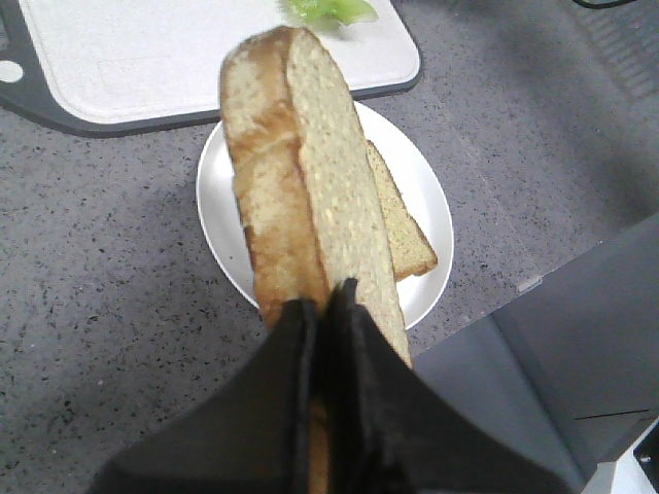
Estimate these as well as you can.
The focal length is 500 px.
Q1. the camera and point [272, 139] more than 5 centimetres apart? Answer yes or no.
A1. Yes.

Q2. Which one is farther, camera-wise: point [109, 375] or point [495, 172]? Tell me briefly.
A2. Point [495, 172] is the more distant one.

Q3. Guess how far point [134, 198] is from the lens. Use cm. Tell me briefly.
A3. The camera is 29.9 centimetres from point [134, 198].

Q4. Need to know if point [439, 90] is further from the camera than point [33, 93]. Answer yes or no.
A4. Yes.

